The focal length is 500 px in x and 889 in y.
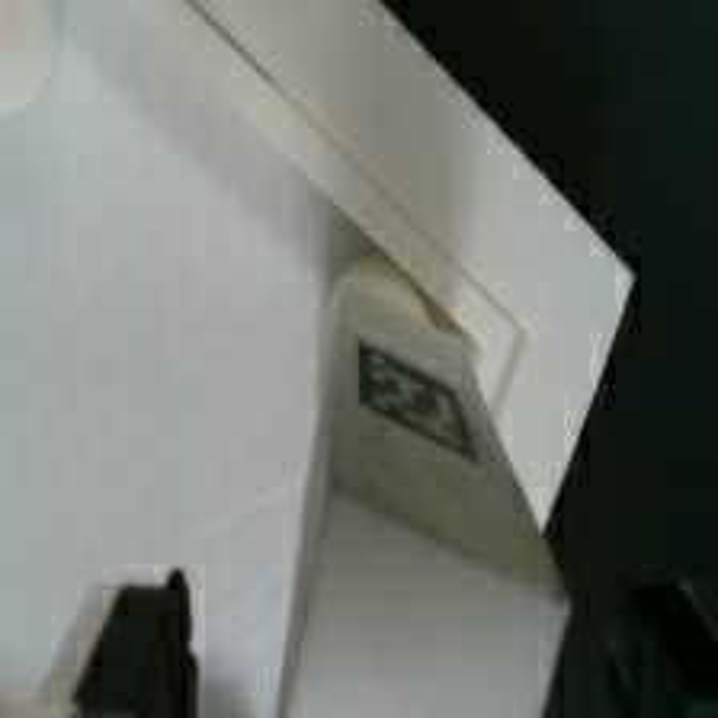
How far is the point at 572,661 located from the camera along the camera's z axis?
0.568ft

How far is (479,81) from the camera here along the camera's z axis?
0.471 feet

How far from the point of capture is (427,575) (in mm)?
63

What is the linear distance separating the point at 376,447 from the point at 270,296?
9.1 cm

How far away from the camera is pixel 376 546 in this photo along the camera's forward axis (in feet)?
0.203

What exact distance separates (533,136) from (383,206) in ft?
0.175

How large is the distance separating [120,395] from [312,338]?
57 millimetres

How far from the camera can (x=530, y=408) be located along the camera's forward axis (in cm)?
13.1

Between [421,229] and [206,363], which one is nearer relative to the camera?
[421,229]

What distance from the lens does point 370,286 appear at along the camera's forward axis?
13.6 cm

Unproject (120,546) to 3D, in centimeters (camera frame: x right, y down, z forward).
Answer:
(-7.5, 3.3, 15.6)

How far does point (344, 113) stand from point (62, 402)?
0.098m

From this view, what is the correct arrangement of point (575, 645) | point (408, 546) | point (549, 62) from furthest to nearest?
point (575, 645), point (549, 62), point (408, 546)

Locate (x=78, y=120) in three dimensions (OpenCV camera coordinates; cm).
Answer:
(-7.7, -3.5, 13.7)

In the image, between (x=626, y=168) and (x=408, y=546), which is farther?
(x=626, y=168)

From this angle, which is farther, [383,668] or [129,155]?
[129,155]

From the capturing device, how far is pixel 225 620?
16.2 centimetres

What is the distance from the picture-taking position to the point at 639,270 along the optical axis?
0.506 ft

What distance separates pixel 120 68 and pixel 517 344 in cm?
11.2

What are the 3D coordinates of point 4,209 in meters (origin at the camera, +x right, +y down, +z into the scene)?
(-0.099, -0.022, 0.140)

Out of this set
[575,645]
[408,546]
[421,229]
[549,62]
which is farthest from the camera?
[575,645]

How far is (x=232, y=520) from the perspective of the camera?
0.158m

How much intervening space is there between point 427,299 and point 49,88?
106 millimetres
